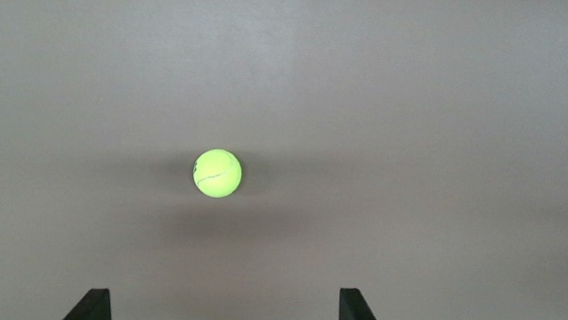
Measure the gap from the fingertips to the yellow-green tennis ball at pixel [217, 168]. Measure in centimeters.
33.9 centimeters

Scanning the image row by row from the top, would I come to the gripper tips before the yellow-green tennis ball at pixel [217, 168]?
no

